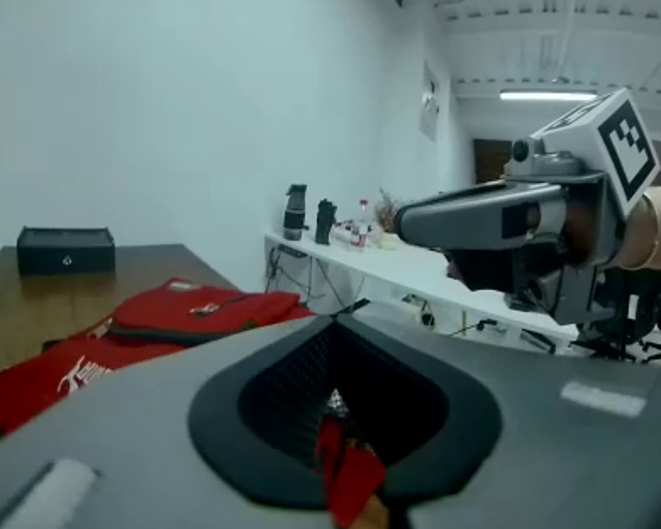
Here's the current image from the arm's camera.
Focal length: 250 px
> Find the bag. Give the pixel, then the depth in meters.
(175,311), 0.279 meters
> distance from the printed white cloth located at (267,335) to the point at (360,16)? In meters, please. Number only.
no printed white cloth in view
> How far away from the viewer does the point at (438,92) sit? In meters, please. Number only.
1.843
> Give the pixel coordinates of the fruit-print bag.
no fruit-print bag visible
